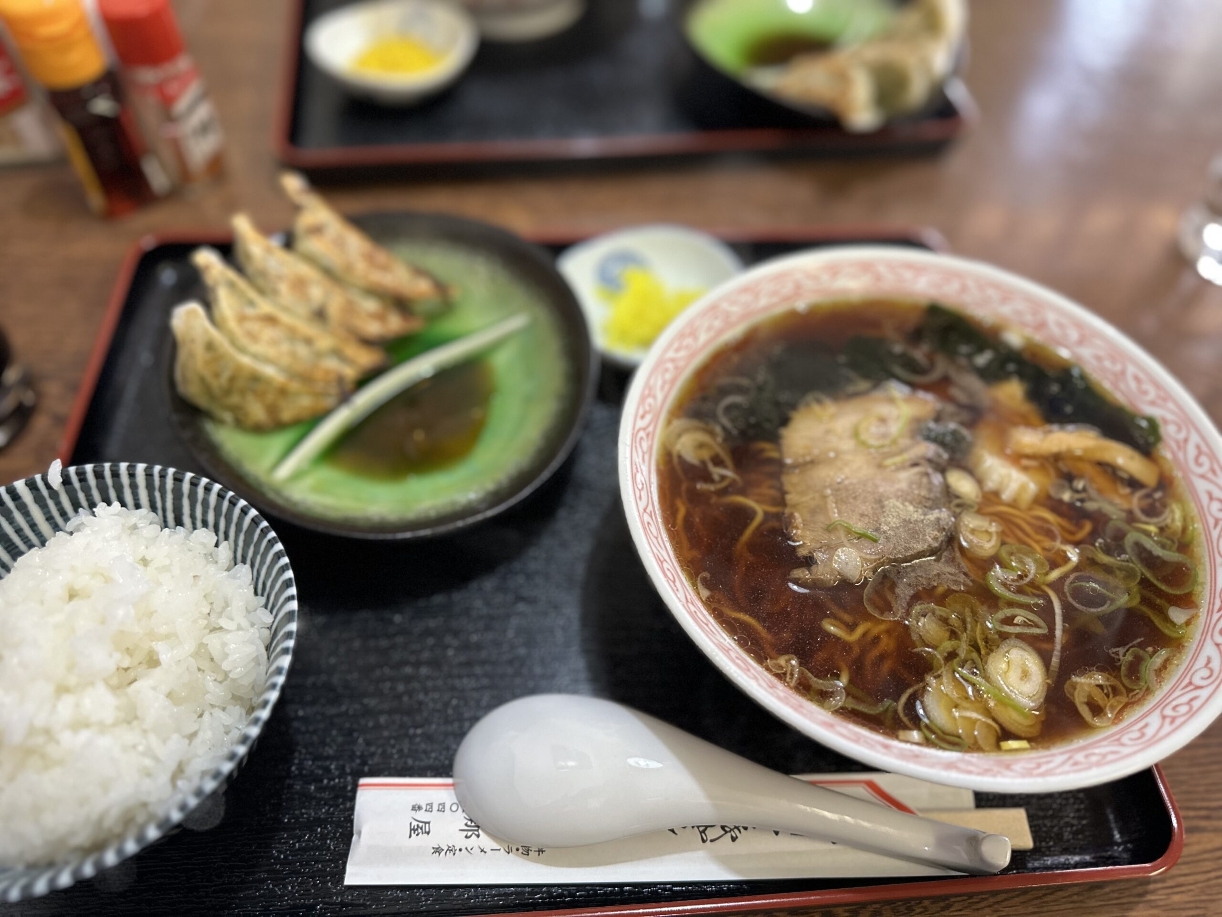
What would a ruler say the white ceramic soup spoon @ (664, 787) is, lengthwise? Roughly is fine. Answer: It's about 172 millimetres long.
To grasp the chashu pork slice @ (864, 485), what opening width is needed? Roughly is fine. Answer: Best guess: 57 millimetres.
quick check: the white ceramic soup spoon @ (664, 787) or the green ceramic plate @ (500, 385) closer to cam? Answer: The white ceramic soup spoon is closer.
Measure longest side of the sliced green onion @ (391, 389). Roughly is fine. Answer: Around 125 millimetres long.
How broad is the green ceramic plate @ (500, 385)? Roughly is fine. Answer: About 145 millimetres across.
